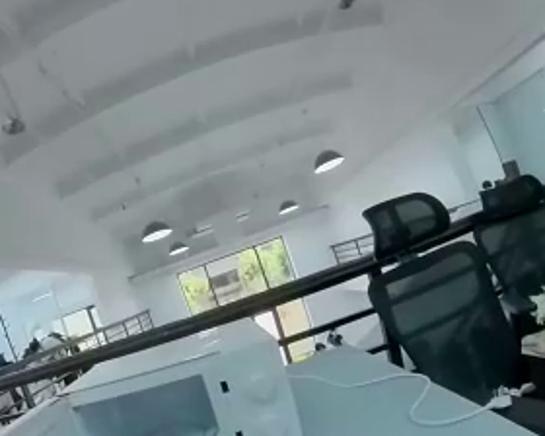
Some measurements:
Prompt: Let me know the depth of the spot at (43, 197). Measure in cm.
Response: 391.1

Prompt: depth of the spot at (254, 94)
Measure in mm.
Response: 4783

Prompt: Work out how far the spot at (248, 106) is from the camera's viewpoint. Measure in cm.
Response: 498.6

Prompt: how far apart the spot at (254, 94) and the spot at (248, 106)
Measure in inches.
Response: 10.1

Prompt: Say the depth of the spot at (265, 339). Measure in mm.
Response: 468

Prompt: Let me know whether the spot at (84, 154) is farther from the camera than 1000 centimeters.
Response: no

